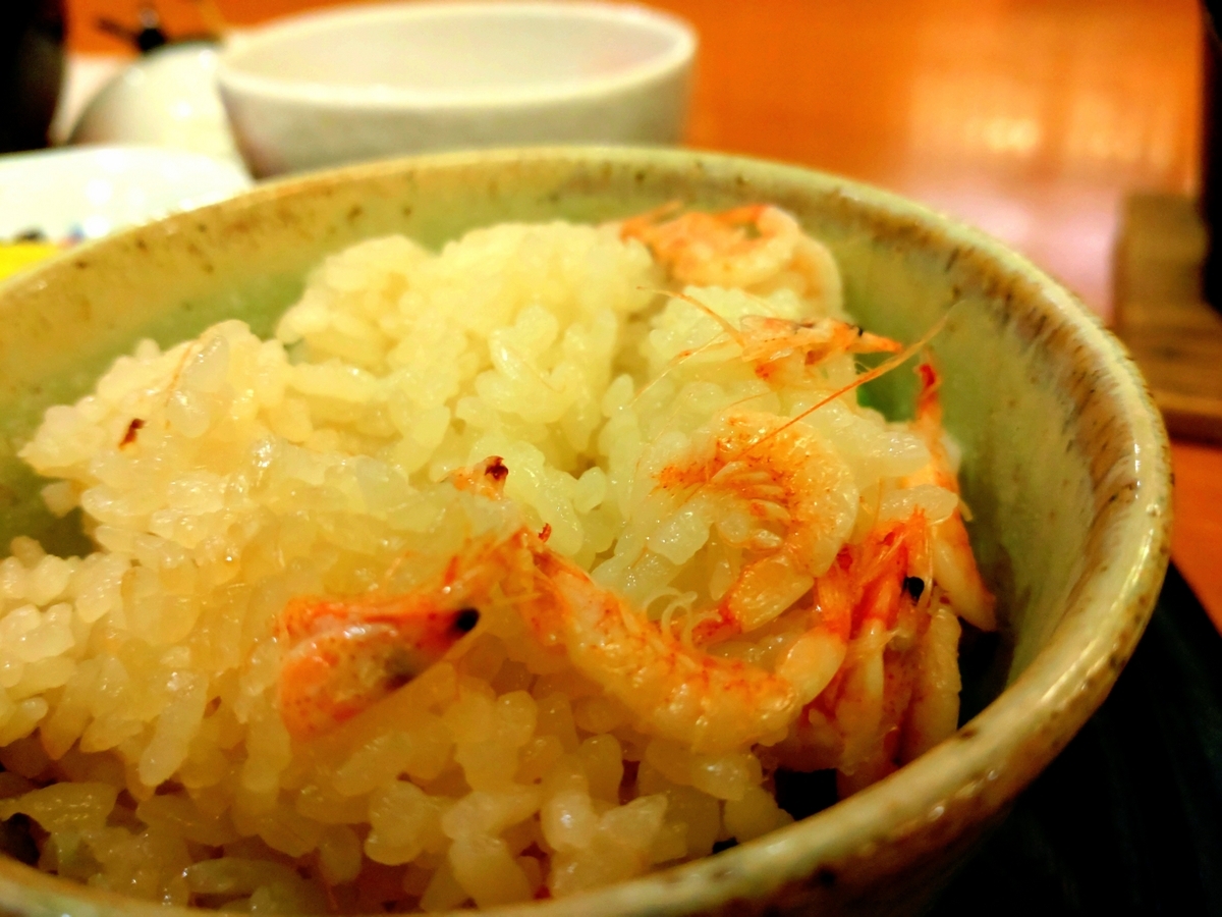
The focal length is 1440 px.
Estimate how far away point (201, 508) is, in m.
0.126
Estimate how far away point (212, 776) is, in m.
0.118
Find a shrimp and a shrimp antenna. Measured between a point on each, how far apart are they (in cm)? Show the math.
Shrimp: pixel (952, 528), depth ≈ 13.4 cm
Shrimp antenna: pixel (861, 379), depth ≈ 13.8 cm
Offset across the image ≈ 1.6 cm
Depth offset = 13.8 - 13.4 = 0.4 cm
Distance = sqrt(offset across the image^2 + depth offset^2) = sqrt(1.6^2 + 0.4^2) = 1.6 cm
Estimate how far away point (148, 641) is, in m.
0.121
